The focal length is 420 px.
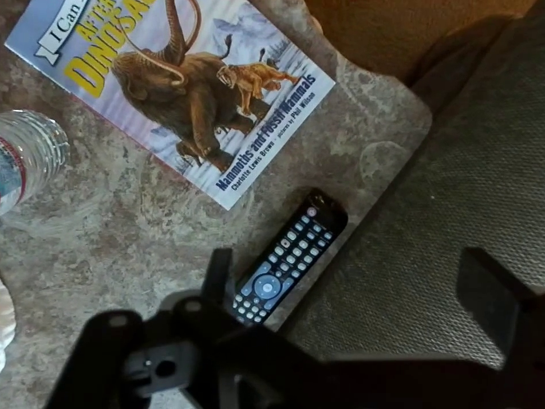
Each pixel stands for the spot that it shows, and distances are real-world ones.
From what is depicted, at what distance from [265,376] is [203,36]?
330 mm

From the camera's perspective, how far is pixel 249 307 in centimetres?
41.6

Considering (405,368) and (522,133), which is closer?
(405,368)

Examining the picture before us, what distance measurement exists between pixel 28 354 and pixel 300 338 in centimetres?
28.9

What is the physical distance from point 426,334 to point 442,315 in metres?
0.019

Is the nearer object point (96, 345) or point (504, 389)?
point (504, 389)

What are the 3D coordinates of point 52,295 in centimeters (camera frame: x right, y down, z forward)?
(-22.3, 9.2, 42.3)

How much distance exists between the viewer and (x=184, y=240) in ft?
1.357

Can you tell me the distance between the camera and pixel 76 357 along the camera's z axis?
0.309 feet

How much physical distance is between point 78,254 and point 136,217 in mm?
70

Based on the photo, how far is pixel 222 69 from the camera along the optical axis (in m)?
0.365

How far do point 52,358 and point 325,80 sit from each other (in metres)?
0.401

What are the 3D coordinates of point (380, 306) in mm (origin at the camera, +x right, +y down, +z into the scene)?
(92, 87, 357)

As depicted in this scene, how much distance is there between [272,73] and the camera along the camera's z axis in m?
0.370

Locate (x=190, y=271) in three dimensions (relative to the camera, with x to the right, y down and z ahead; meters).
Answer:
(-0.084, 0.068, 0.426)

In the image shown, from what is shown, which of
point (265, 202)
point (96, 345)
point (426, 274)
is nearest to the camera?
point (96, 345)

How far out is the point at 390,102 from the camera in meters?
0.389

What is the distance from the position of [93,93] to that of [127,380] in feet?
1.053

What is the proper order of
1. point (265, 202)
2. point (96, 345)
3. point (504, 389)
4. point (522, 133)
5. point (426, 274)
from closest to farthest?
point (504, 389)
point (96, 345)
point (522, 133)
point (426, 274)
point (265, 202)

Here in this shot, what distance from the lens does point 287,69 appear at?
0.370 metres

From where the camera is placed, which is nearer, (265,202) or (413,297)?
(413,297)

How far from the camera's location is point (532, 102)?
1.002ft

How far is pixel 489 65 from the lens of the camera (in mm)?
361
